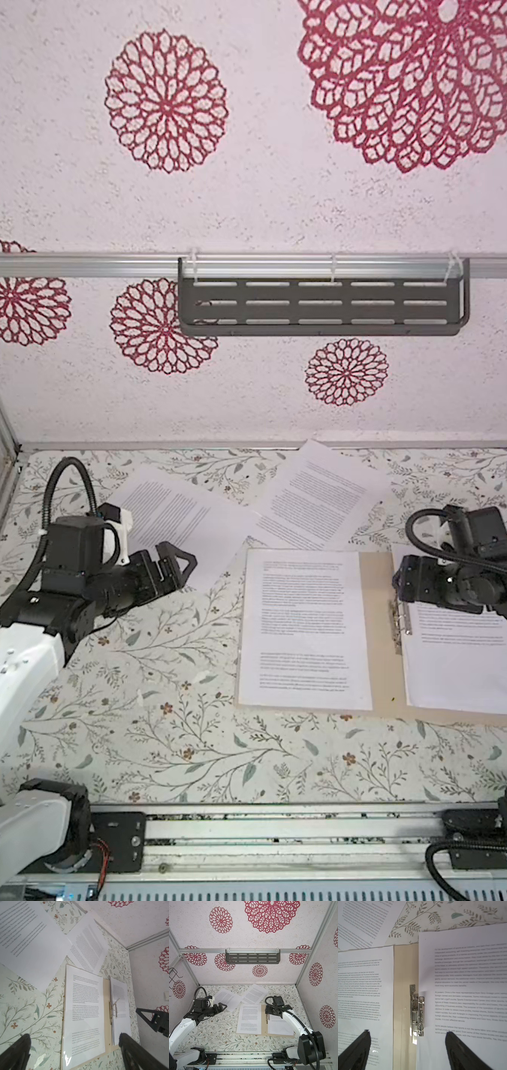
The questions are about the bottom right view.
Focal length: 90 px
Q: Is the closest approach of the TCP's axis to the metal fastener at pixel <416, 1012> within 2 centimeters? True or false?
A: False.
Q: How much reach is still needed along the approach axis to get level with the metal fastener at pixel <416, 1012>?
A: 9.3 centimeters.
